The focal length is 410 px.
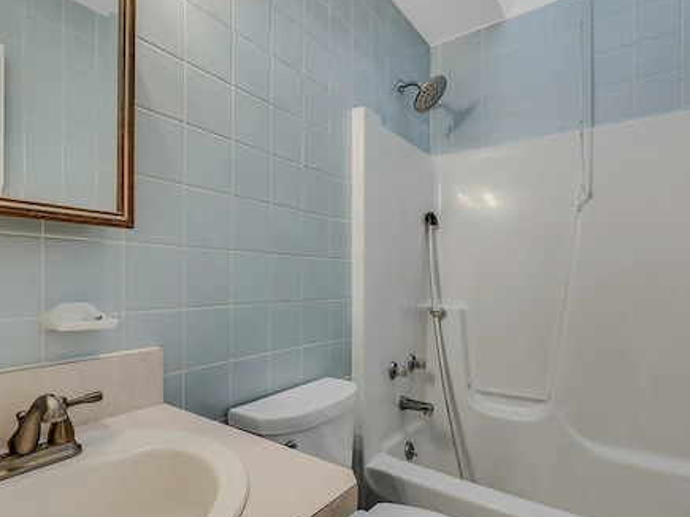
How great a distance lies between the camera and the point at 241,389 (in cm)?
105

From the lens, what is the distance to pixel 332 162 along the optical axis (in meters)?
1.43

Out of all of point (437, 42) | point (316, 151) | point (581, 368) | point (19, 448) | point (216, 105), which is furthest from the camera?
point (437, 42)

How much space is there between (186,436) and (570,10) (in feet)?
7.44

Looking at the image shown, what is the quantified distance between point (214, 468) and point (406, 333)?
4.25 ft

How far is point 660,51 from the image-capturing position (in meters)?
1.78

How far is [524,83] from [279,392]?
1794mm

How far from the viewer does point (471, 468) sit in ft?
5.81

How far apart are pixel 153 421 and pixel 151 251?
348mm

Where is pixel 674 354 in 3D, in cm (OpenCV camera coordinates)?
(117, 35, 154)

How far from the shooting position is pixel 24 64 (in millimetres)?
673

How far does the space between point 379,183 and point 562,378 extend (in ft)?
3.52

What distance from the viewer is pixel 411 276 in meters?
1.84

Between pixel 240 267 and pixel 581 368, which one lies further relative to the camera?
pixel 581 368

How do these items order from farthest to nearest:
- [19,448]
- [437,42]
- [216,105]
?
[437,42]
[216,105]
[19,448]

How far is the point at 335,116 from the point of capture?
4.75 ft

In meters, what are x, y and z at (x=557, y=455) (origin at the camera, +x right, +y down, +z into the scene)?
(0.83, 0.78, 1.63)

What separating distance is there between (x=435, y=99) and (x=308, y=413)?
1.49m

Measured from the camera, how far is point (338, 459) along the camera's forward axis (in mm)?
1128

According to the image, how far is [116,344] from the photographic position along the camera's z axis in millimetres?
776

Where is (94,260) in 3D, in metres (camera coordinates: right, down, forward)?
(-0.48, 0.01, 0.75)

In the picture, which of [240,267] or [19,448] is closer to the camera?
[19,448]

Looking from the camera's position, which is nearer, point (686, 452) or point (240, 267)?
point (240, 267)
